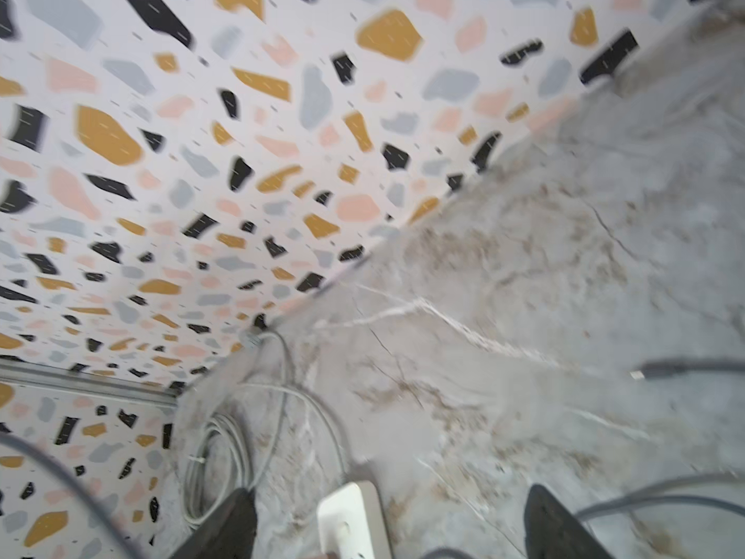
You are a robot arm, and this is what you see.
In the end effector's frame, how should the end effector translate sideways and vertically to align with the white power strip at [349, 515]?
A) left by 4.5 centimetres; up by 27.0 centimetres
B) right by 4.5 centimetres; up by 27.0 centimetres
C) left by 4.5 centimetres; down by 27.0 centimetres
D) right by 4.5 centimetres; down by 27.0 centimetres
C
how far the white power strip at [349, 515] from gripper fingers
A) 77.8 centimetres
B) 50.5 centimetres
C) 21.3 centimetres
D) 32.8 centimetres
D
